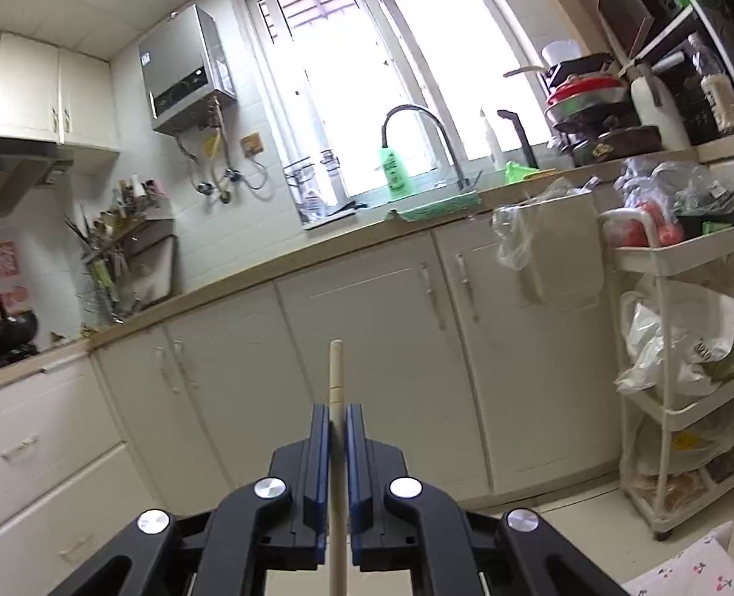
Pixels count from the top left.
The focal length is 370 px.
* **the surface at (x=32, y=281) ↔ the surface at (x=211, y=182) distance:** 99.8 centimetres
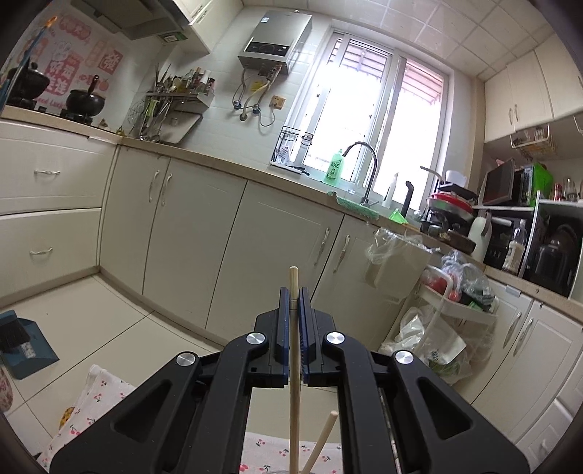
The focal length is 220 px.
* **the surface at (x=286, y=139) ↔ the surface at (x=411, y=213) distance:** 95.0 centimetres
